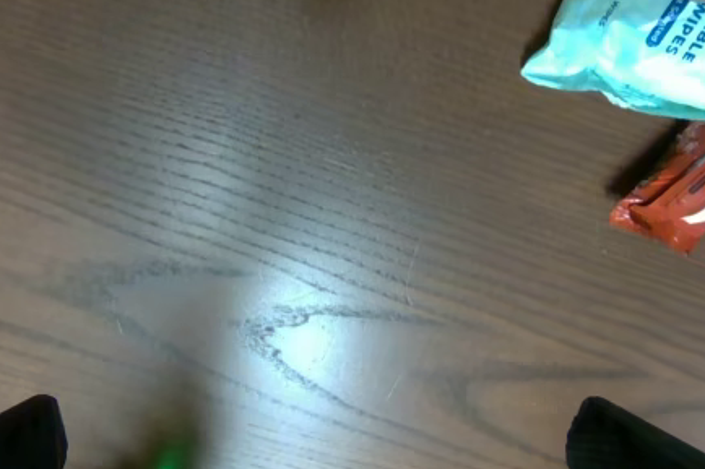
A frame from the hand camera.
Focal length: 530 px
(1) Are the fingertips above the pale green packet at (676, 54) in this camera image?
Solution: no
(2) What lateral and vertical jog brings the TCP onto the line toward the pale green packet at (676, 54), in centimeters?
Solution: right: 12.8, up: 5.0
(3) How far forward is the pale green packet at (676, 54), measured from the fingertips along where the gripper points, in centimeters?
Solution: 12.3
